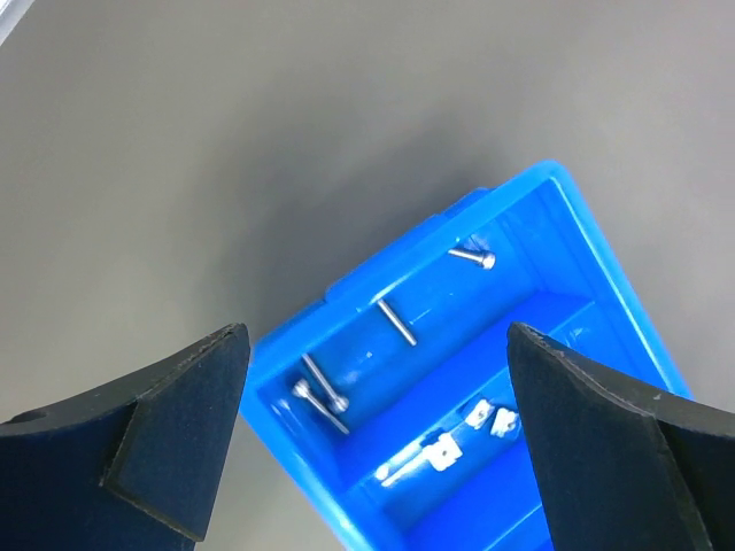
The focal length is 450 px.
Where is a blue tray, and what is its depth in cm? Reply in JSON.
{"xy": [572, 304], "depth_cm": 26.8}
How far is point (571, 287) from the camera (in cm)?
27.2
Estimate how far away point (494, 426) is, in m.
0.314
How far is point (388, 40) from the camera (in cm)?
29.0
